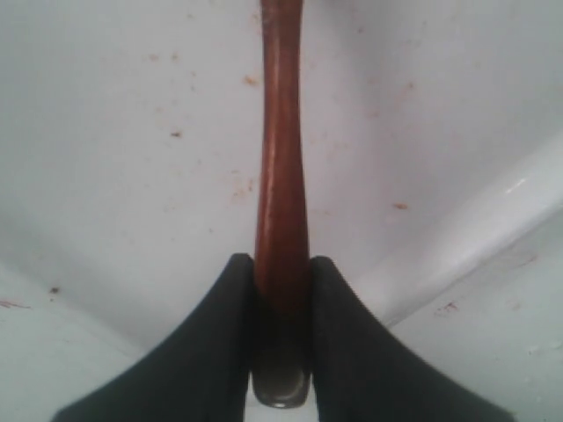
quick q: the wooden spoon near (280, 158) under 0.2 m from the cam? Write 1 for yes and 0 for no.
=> 1
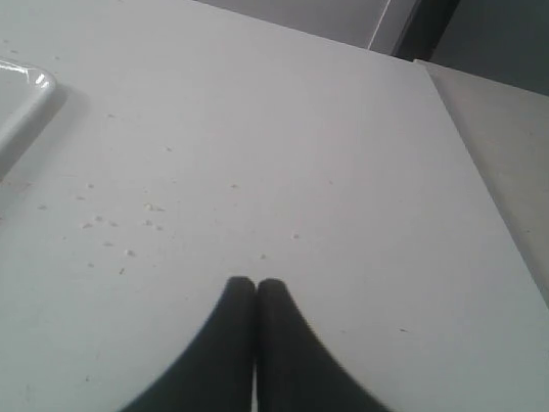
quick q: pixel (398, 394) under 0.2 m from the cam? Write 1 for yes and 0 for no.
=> 0
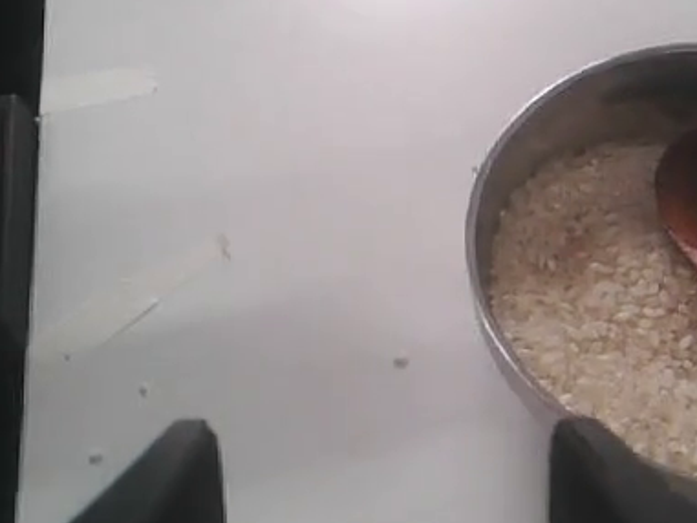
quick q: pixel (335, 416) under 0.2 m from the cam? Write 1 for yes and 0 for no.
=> 0
